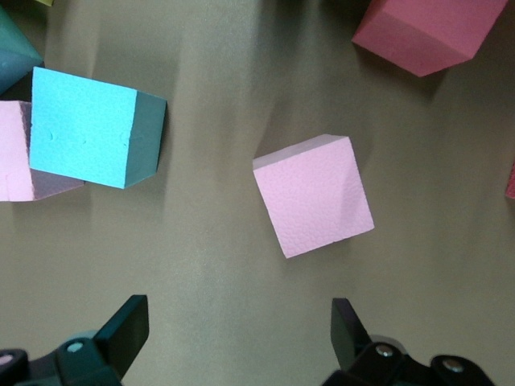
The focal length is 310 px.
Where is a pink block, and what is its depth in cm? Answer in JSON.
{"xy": [310, 185], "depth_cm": 18.6}
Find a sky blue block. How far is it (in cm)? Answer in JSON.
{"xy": [97, 130], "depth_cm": 18.2}
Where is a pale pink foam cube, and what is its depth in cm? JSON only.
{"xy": [22, 184], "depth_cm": 19.0}
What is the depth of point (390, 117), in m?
0.238
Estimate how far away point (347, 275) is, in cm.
26.6
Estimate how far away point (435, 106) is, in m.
0.236
